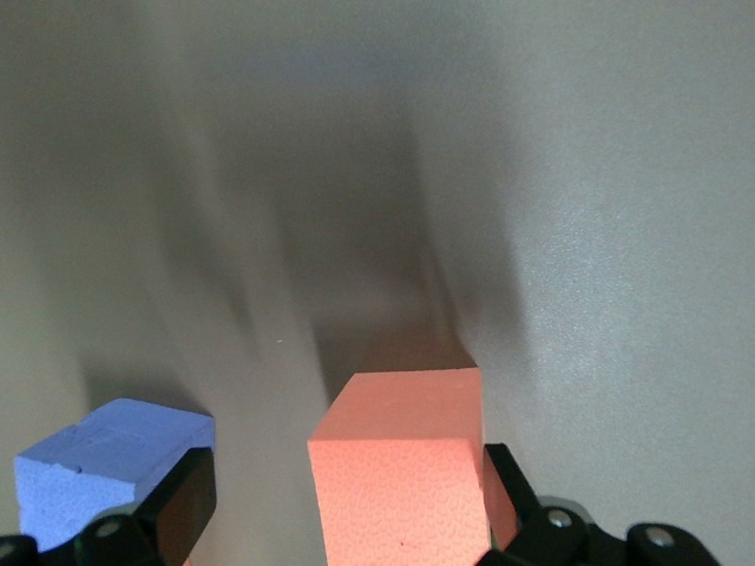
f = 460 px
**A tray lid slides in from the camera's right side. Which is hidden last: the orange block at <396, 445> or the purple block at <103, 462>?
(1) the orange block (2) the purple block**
2

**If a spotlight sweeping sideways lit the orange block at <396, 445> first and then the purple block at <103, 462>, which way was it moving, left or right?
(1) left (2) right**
1

